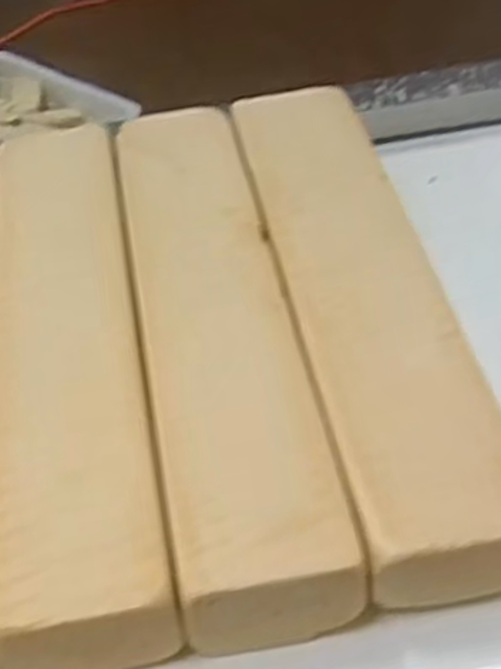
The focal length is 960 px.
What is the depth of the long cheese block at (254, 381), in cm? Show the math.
Edges: (198, 108), (278, 646)
Real size: about 29.6 cm
Apparent size = sqrt((278 - 198)^2 + (646 - 108)^2) = 544 px
Distance = focal length * real size / apparent size = 960 * 29.6 / 544 = 52.2 cm
